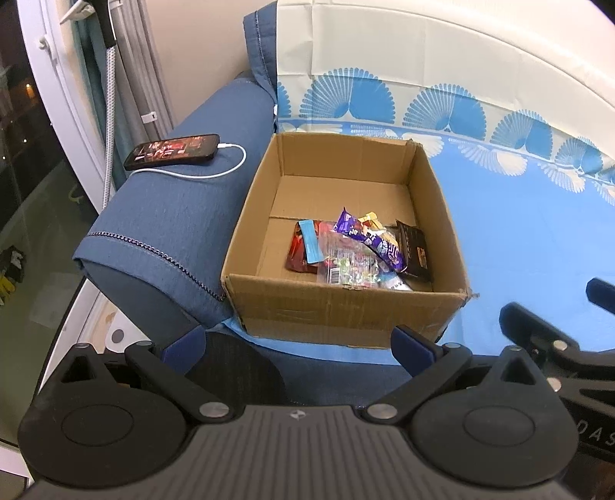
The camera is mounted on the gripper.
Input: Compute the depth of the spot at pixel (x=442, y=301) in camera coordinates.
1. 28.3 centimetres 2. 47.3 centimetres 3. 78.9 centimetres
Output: 1.
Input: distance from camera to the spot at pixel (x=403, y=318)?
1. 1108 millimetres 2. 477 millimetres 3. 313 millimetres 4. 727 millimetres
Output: 3.
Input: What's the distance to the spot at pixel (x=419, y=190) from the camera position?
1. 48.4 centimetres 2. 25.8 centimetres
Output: 1.
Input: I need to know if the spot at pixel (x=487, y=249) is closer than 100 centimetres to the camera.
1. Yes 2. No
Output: 1.
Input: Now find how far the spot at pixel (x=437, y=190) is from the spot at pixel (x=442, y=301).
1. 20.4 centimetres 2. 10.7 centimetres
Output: 1.
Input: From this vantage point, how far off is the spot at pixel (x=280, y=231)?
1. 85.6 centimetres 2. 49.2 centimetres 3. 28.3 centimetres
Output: 2.
